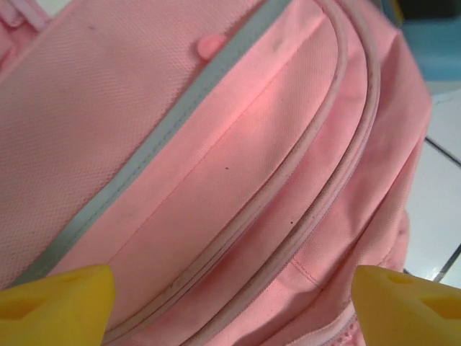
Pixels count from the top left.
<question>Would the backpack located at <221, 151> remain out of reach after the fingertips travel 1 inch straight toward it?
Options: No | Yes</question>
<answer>Yes</answer>
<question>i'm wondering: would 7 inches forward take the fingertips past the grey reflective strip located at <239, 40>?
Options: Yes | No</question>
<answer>Yes</answer>
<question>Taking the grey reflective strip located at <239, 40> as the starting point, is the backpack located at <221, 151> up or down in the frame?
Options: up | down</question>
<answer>down</answer>
